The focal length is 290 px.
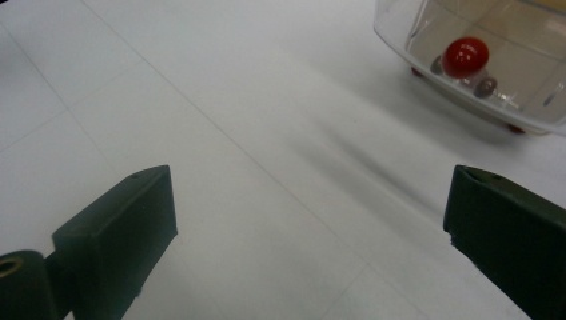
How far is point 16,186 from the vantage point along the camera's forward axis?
0.253 metres

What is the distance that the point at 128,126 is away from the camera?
0.901 ft

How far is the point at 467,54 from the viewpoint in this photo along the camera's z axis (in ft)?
0.386

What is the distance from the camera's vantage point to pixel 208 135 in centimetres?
26.2

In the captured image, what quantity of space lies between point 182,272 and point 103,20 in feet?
1.081

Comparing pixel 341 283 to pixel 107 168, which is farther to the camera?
pixel 107 168

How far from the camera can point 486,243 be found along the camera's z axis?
8.0 cm

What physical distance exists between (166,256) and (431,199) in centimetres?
20.3

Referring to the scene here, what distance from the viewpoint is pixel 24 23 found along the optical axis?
36.3 centimetres

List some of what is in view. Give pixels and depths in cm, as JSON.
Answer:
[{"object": "knob", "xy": [465, 56], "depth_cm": 11.8}]

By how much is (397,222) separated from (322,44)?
0.642 ft

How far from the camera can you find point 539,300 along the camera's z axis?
0.067 metres

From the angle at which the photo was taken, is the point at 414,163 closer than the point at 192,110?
Yes

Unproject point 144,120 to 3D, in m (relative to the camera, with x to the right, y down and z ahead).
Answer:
(-0.131, -0.037, 0.276)

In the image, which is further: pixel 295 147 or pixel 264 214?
pixel 295 147

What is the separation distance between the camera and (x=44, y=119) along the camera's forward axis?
288mm

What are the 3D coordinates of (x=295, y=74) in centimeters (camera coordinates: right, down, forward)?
(1.3, -8.5, 28.8)

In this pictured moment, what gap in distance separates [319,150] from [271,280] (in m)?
0.110
